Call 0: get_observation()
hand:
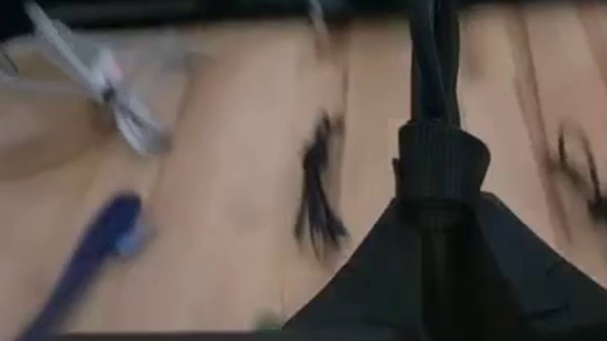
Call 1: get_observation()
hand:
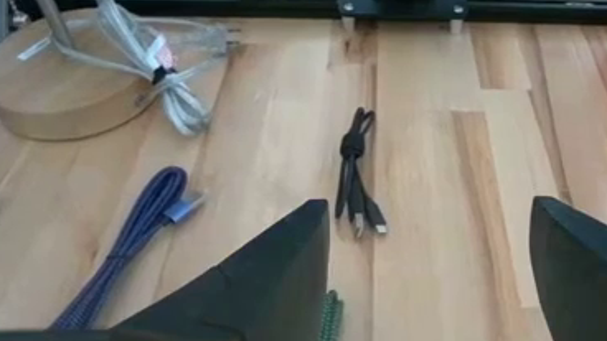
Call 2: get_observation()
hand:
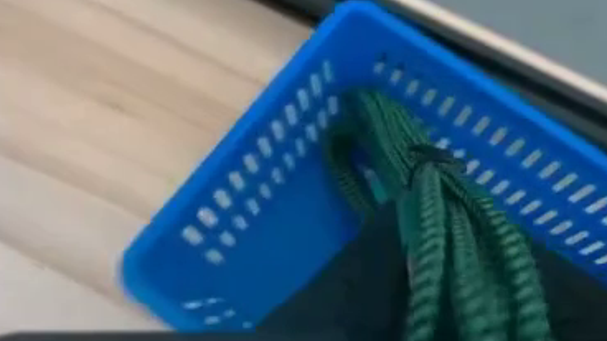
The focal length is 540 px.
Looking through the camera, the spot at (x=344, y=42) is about 18.0 cm away.
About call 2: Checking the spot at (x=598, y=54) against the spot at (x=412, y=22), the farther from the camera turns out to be the spot at (x=598, y=54).
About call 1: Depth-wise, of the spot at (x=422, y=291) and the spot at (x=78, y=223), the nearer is the spot at (x=422, y=291).
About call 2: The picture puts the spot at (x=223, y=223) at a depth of 18.4 cm.
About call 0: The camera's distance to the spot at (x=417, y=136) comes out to 9.6 cm.
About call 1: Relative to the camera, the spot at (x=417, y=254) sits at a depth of 36.0 cm.
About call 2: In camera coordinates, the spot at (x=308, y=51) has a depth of 17.2 cm.
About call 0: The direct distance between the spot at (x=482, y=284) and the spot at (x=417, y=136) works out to 3.0 cm.
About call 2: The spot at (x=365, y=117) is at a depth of 18.8 cm.
